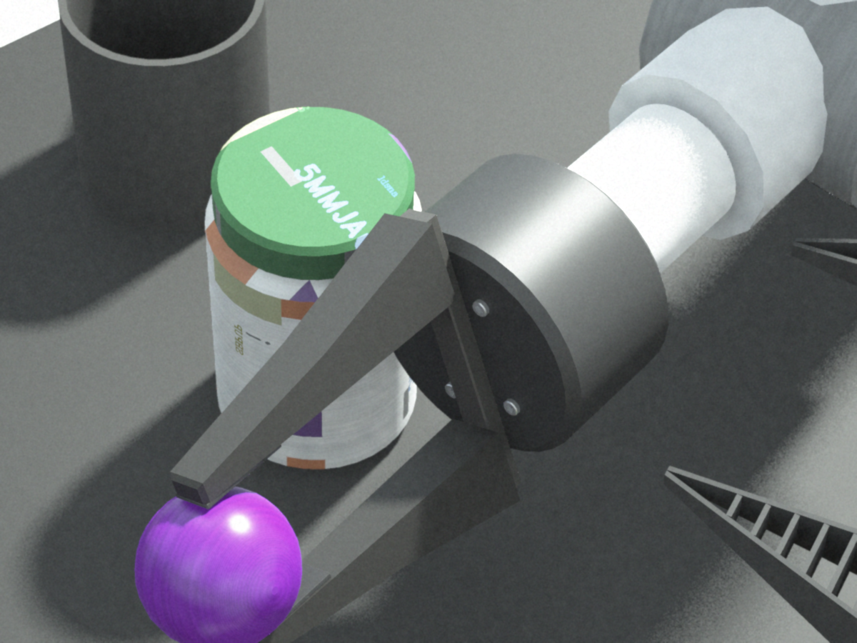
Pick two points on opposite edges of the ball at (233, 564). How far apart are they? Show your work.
True size ≈ 4.2 cm
Opposite edges: (135, 564), (301, 564)
Size in the image = 301 - 135 = 166 px
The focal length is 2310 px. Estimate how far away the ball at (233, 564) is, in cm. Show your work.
Distance from the camera = focal length · true size / size in the image = 2310 · 4.2 / 166 = 58.4 cm
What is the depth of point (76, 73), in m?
0.794
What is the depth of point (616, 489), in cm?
76.8
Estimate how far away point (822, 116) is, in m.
0.700
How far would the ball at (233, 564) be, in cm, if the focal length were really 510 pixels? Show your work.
Distance from the camera = focal length · true size / size in the image = 510 · 4.2 / 166 = 12.9 cm
